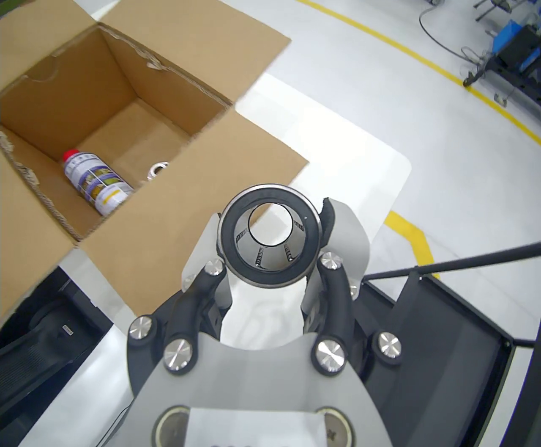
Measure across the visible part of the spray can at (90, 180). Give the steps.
Physical span ≈ 5.8 cm
Edge pixels: (79, 191), (106, 165)
Span in pixels = √((106 − 79)² + (191 − 165)²) = 37 px
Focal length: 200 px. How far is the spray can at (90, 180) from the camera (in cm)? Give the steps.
Distance = focal length × physical span / span in pixels = 200 × 5.8 / 37 = 31.4 cm
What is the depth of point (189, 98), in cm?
29.6
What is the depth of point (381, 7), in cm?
181.2
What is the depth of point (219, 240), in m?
0.10
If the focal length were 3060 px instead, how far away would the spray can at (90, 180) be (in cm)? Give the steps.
Distance = focal length × physical span / span in pixels = 3060 × 5.8 / 37 = 479.7 cm
